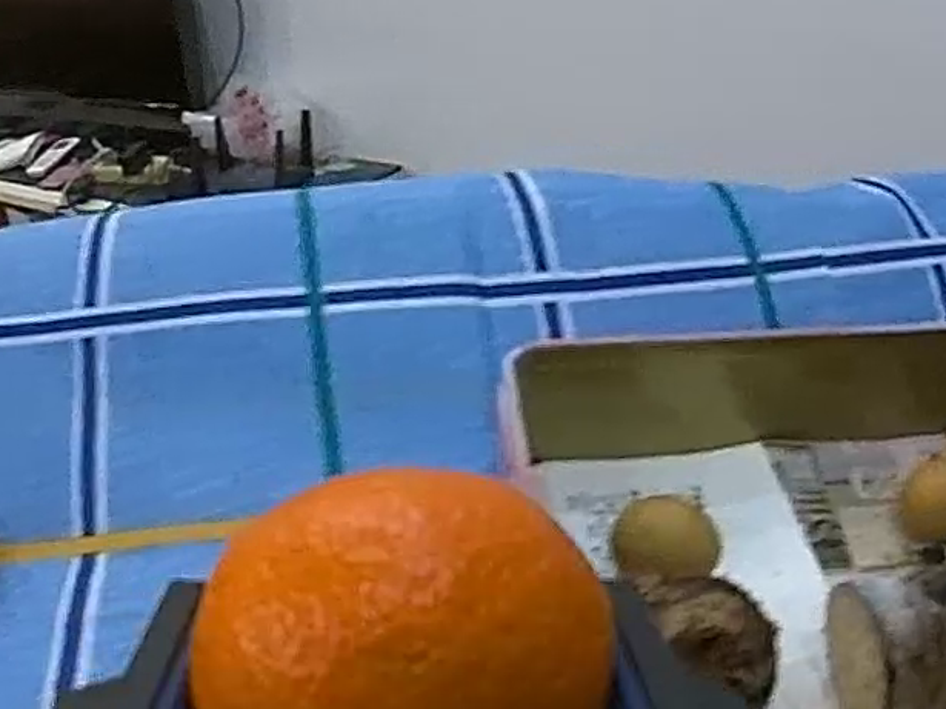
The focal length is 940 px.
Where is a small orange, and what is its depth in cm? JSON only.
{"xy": [397, 645], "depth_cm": 8.8}
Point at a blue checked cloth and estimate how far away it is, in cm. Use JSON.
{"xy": [140, 374], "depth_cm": 30.7}
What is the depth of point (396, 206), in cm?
34.0
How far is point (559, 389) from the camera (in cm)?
28.0
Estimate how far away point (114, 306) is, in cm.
31.7
